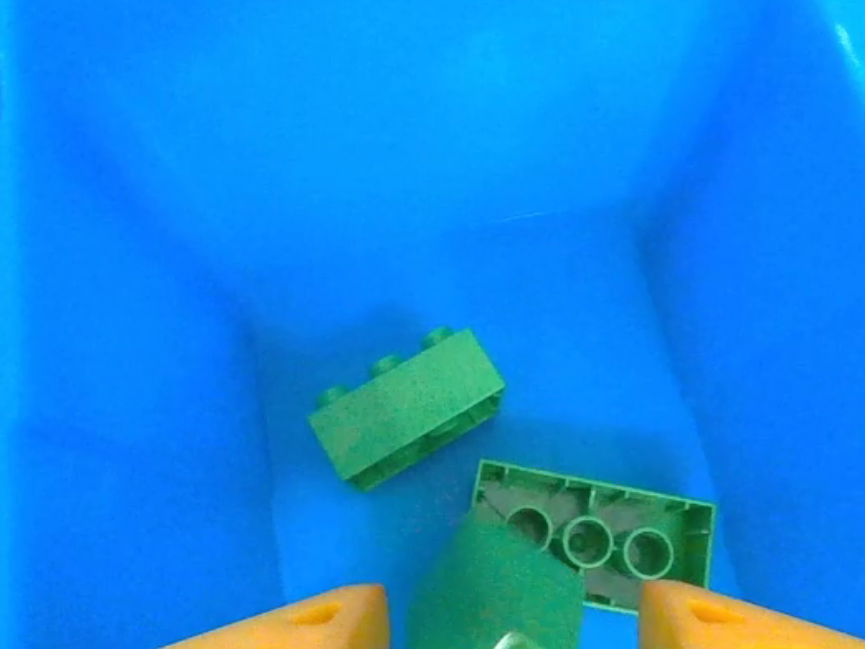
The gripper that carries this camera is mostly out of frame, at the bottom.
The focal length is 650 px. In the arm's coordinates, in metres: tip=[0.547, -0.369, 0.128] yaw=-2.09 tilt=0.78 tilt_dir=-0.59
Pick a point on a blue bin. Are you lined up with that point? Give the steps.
Blue bin: pixel (715, 213)
Where the gripper would land if it went straight down: (488, 610)
Error right in the image ≈ 0.054 m
Error up in the image ≈ 0.092 m
Image right, in the arm's axes = (cos(yaw), sin(yaw)) = (cos(-2.09), sin(-2.09)) = (-0.496, -0.868)
Image up, in the arm's axes = (-sin(yaw), cos(yaw)) = (0.868, -0.496)
Move = error right × image right + error up × image up = 0.054 × (-0.496, -0.868) + 0.092 × (0.868, -0.496) = (0.053, -0.093) m
New position = tip + move = (0.547, -0.369) + (0.053, -0.093) = (0.600, -0.462) m
Distance to move = √(0.053² + (-0.093)²) = 0.107 m
Lined up (within 0.02 m)? 0.107 ≥ 0.02, so no
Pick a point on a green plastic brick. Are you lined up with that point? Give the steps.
Green plastic brick: pixel (418, 403)
Where the gripper would land if it went straight down: (488, 610)
Error right in the image ≈ -0.019 m
Error up in the image ≈ 0.049 m
Image right, in the arm's axes = (cos(yaw), sin(yaw)) = (cos(-2.09), sin(-2.09)) = (-0.496, -0.868)
Image up, in the arm's axes = (-sin(yaw), cos(yaw)) = (0.868, -0.496)
Move = error right × image right + error up × image up = -0.019 × (-0.496, -0.868) + 0.049 × (0.868, -0.496) = (0.052, -0.008) m
New position = tip + move = (0.547, -0.369) + (0.052, -0.008) = (0.599, -0.377) m
Distance to move = √(0.052² + (-0.008)²) = 0.053 m
Lined up (within 0.02 m)? 0.053 ≥ 0.02, so no
